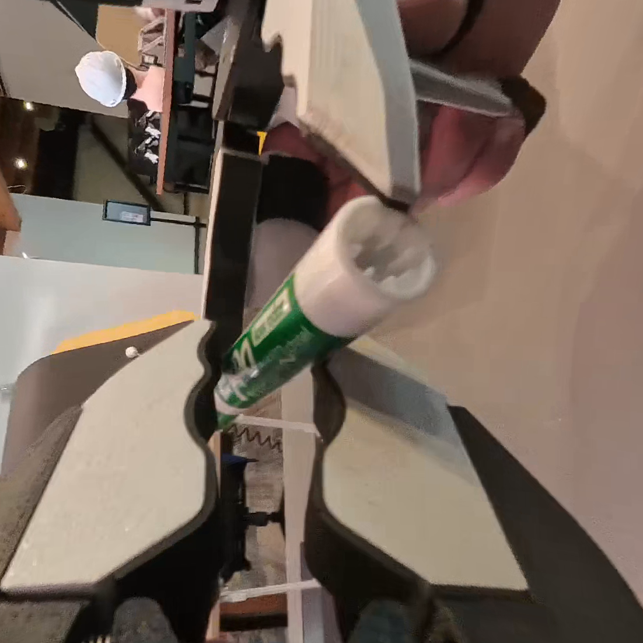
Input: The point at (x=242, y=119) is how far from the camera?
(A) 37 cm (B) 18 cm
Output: (B) 18 cm
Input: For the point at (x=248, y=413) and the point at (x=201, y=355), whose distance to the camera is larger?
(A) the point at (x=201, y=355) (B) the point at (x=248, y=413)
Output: (B) the point at (x=248, y=413)
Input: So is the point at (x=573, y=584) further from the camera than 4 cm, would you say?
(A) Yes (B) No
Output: (A) Yes
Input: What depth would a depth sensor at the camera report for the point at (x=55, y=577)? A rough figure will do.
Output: 6 cm
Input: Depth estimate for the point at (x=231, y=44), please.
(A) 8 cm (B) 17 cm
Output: (B) 17 cm
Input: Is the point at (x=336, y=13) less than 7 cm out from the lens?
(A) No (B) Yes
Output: (A) No
